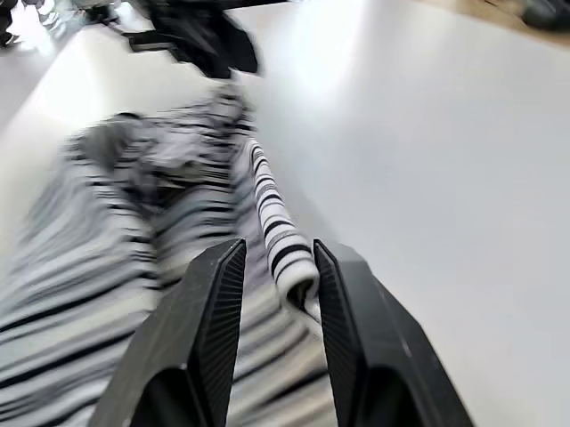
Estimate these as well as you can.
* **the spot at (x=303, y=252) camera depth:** 87 mm
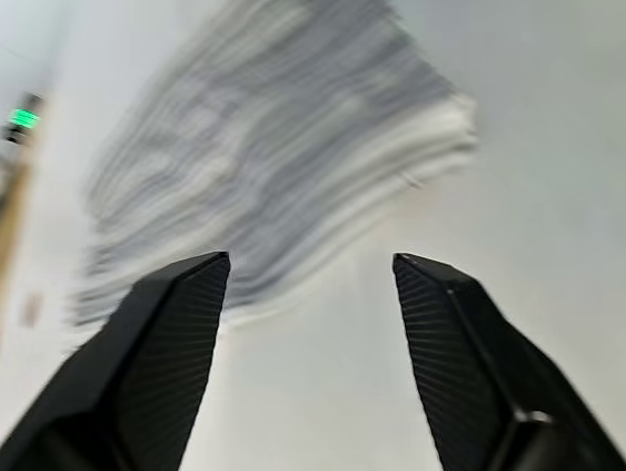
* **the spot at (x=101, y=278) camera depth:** 292 mm
